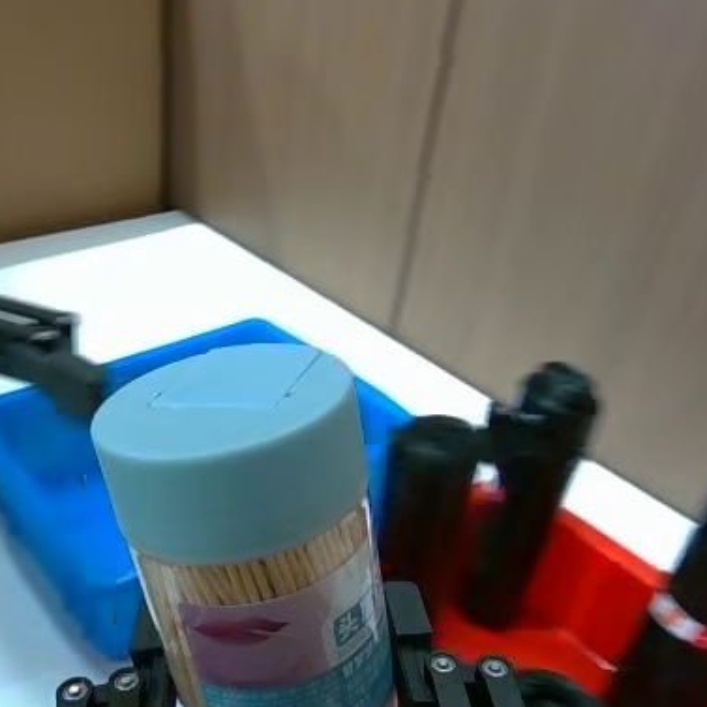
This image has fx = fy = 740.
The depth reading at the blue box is 19.0 inches.
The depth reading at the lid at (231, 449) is 4.3 inches.
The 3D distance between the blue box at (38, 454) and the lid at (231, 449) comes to 15.7 inches.
